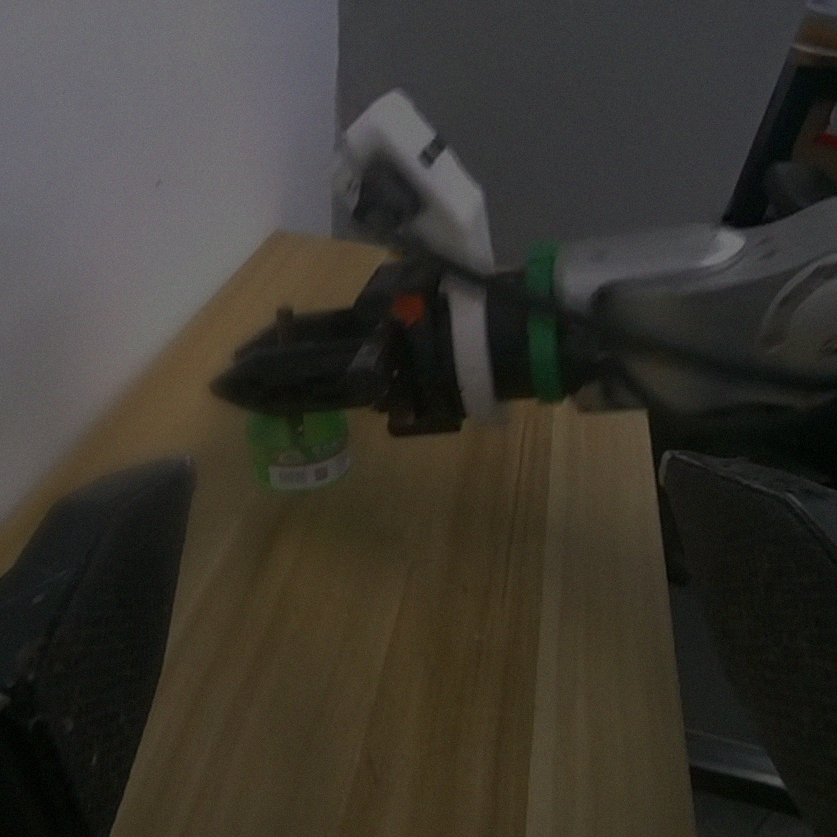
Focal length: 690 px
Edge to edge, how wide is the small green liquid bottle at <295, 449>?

4.0 cm

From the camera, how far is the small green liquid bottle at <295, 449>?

27.3 cm

